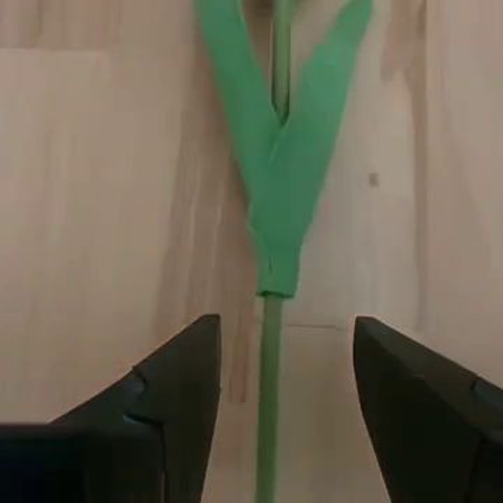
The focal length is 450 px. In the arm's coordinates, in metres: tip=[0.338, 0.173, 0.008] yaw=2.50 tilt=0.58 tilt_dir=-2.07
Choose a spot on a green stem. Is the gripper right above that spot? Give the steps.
Green stem: at (268, 365)
Where the gripper would land: (291, 334)
Gap right in the image ≈ -0.006 m
Gap up in the image ≈ -0.008 m
Image right, in the arm's axes = (cos(yaw), sin(yaw)) = (cos(2.50), sin(2.50)) = (-0.801, 0.598)
Image up, in the arm's axes = (-sin(yaw), cos(yaw)) = (-0.598, -0.801)
Move = gap right × image right + gap up × image up = -0.006 × (-0.801, 0.598) + (-0.008) × (-0.598, -0.801) = (0.010, 0.003) m
New position = tip + move = (0.338, 0.173) + (0.010, 0.003) = (0.348, 0.176) m
Distance to move = √(0.010² + 0.003²) = 0.010 m
Lined up (within 0.02 m)? 0.010 < 0.02, so yes
